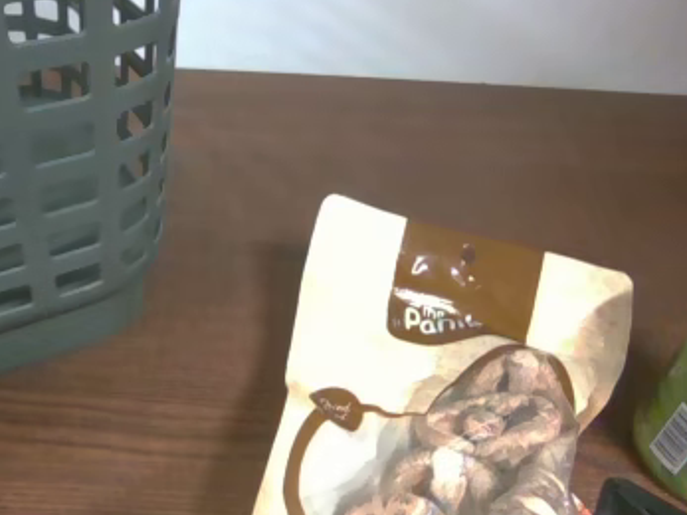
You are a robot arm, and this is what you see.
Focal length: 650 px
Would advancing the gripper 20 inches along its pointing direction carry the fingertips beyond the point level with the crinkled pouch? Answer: Yes
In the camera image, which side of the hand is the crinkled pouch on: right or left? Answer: Right
